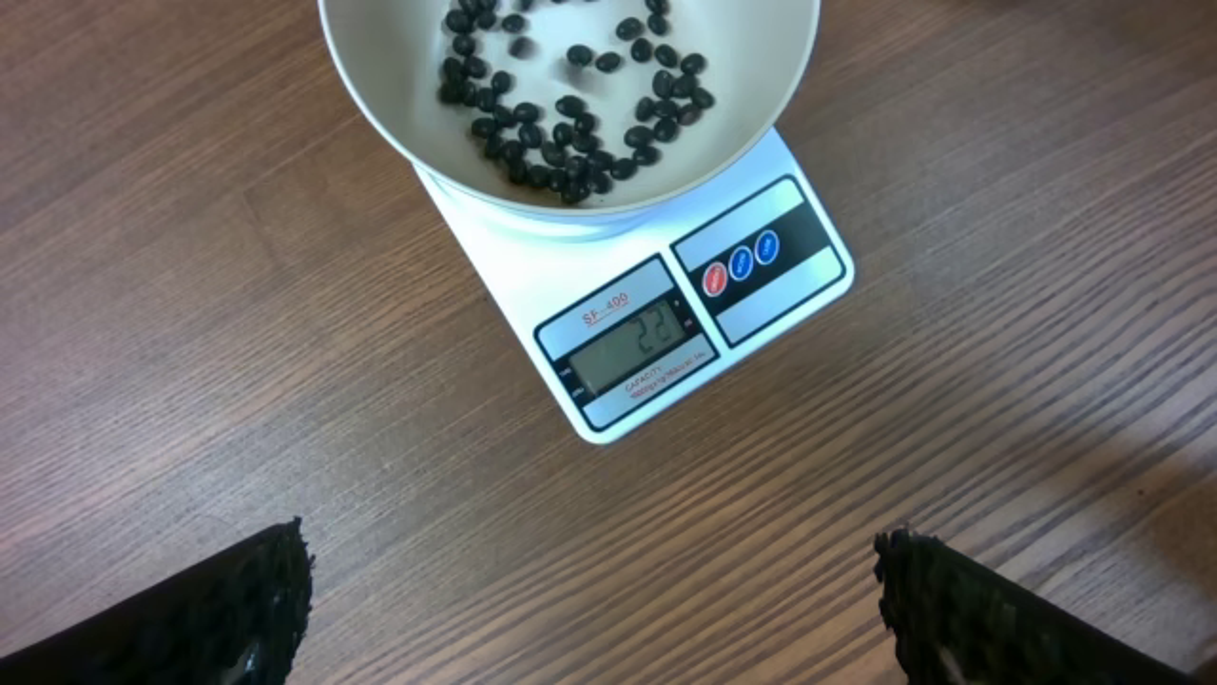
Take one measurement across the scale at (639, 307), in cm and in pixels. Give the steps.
Actual size ≈ 14.9 cm
Edge pixels: (505, 313), (782, 143)
Apparent size = √((782 − 505)² + (313 − 143)²) = 325 px
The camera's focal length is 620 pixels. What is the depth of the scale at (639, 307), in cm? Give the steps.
Depth = focal length × actual size / apparent size = 620 × 14.9 / 325 = 28.4 cm
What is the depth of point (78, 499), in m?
0.278
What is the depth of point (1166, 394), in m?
0.312
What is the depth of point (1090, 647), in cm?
6.1
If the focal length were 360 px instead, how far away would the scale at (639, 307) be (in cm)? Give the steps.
Depth = focal length × actual size / apparent size = 360 × 14.9 / 325 = 16.5 cm
